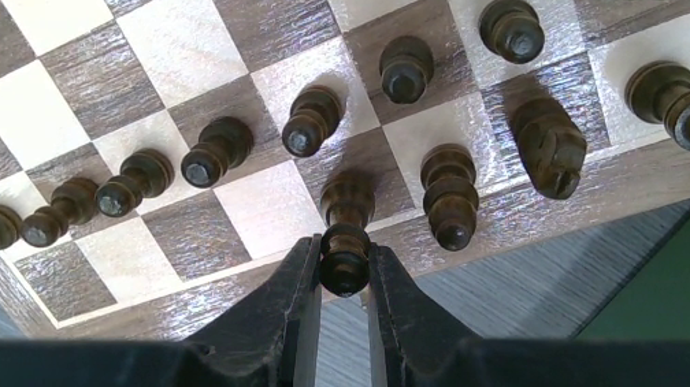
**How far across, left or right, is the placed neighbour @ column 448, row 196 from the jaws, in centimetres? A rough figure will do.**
3 cm to the right

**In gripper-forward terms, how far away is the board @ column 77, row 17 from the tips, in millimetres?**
Around 59 mm

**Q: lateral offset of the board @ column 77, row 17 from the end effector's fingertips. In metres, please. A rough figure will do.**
0.08 m to the left

